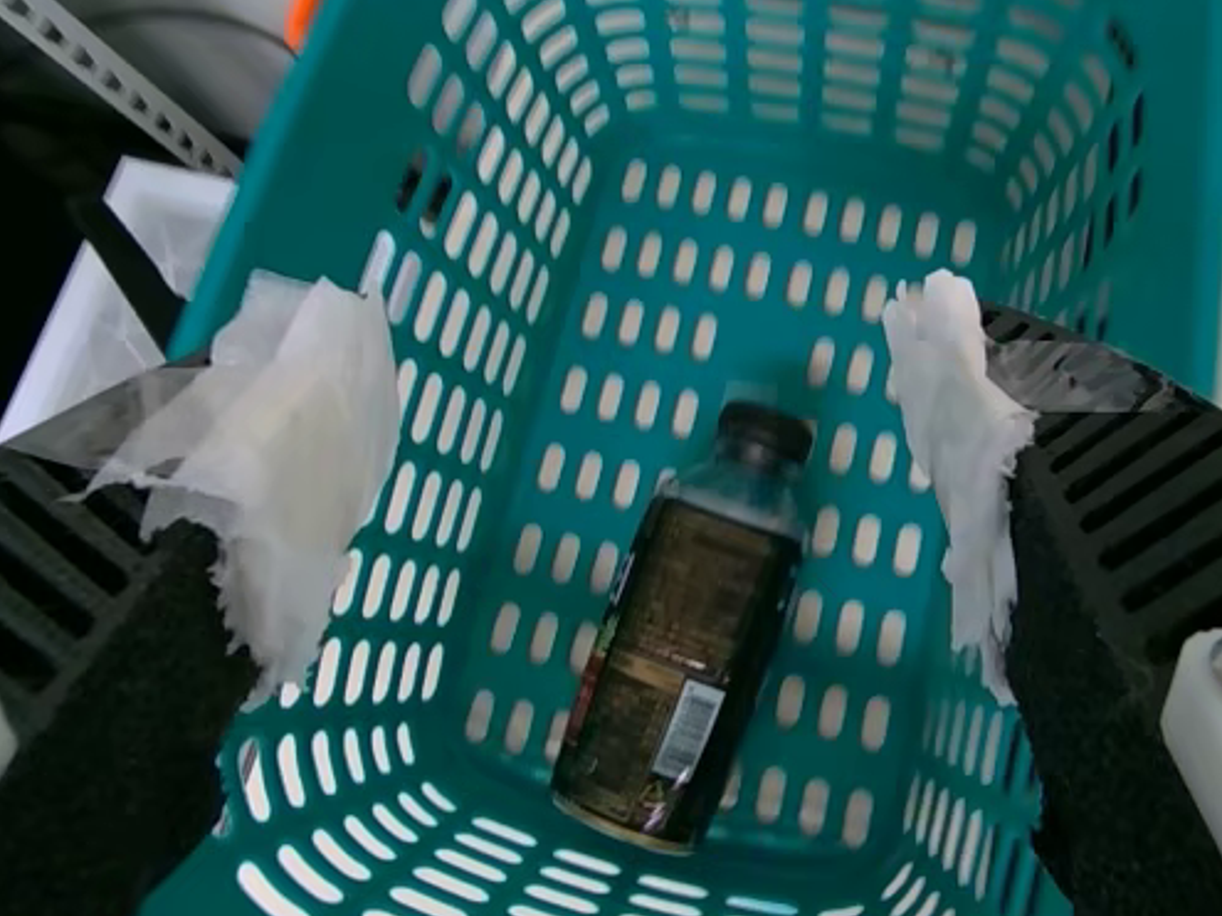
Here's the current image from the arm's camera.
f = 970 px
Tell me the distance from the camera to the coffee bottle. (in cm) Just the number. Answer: 34.6
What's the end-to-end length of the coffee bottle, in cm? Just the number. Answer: 16.2
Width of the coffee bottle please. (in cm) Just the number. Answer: 6.2
